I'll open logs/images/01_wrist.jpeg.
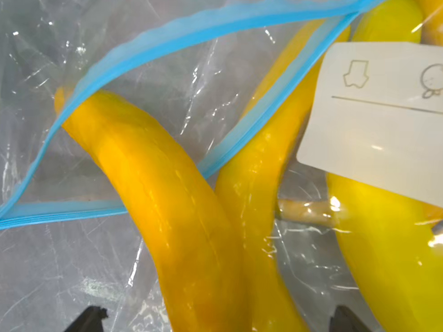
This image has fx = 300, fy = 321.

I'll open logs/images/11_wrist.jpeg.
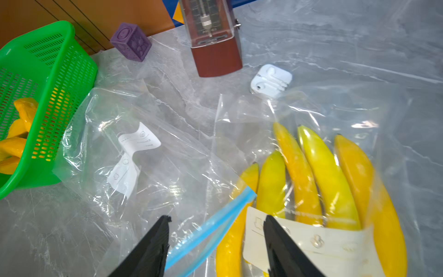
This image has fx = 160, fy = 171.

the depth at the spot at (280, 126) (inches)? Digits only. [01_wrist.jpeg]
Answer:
6
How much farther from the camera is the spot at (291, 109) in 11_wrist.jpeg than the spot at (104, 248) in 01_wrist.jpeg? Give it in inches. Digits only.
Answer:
3
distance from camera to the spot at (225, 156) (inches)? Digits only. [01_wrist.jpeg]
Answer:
6
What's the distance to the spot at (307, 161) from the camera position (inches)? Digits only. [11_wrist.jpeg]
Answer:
8
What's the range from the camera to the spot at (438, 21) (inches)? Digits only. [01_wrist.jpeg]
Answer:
6
